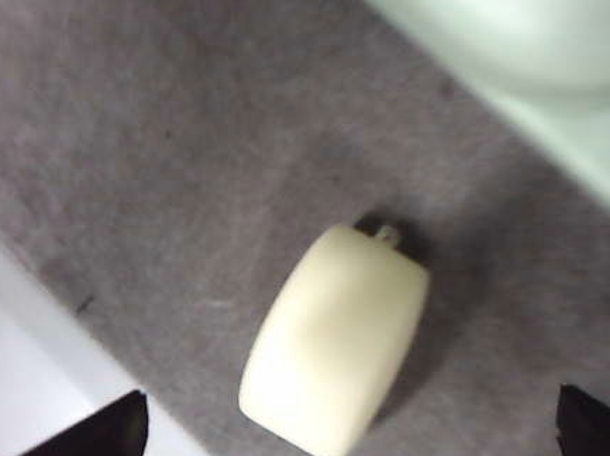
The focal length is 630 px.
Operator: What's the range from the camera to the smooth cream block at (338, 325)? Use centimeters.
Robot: 15.9 centimeters
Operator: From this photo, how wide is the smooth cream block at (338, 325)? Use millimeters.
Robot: 36 millimeters
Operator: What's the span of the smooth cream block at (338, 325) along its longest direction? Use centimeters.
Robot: 6.0 centimeters
